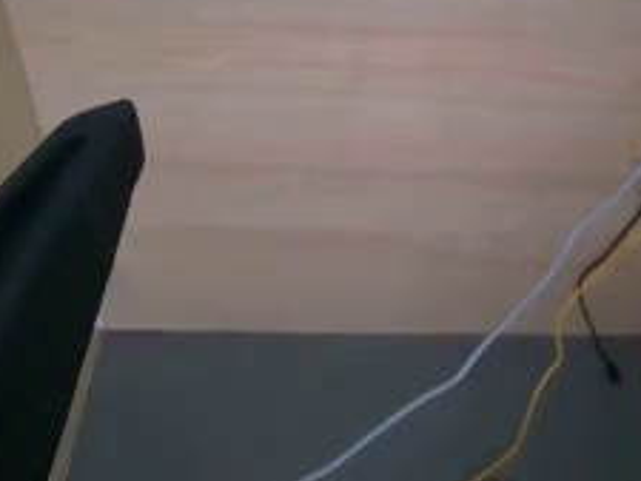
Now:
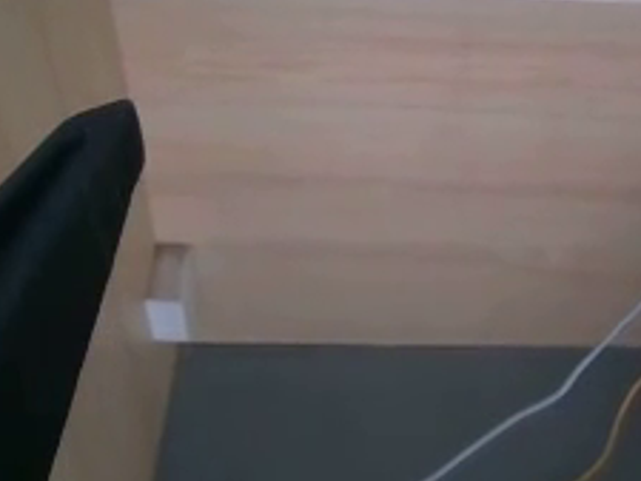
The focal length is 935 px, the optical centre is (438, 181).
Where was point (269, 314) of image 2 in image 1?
[188, 301]
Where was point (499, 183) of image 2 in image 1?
[403, 168]
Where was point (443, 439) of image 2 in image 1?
[359, 425]
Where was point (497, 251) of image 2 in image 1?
[408, 237]
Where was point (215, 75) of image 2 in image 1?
[107, 59]
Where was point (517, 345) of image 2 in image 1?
[439, 332]
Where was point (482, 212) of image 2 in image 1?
[390, 197]
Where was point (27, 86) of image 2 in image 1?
out of view
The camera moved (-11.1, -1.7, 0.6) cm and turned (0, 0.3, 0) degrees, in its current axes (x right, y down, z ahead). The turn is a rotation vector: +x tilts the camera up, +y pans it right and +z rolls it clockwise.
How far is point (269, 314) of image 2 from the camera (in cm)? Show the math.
Same point in image 1: (188, 301)
Lens distortion: small
Without the rotation = (188, 301) rotated by (0, -0.3, 0) degrees = (183, 301)
Parallax in x = 183 - 269 = -86 px
Pixels from centre = 183 - 438 = -255 px
Depth = (focal length × move right - pixels from centre × move ahead) / parallax = (935 × (-11.1) - (-255) × 0.6) / (-86) = (-10378.5 - (-153)) / (-86) = -10225.5 / (-86) = 118.9 cm
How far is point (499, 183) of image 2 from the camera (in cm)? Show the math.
Same point in image 1: (403, 168)
Lens distortion: small
Without the rotation = (403, 168) rotated by (0, -0.3, 0) degrees = (398, 168)
Parallax in x = 398 - 499 = -101 px
Pixels from centre = 398 - 438 = -40 px
Depth = (focal length × move right - pixels from centre × move ahead) / parallax = (935 × (-11.1) - (-40) × 0.6) / (-101) = (-10378.5 - (-24)) / (-101) = -10354.5 / (-101) = 102.5 cm
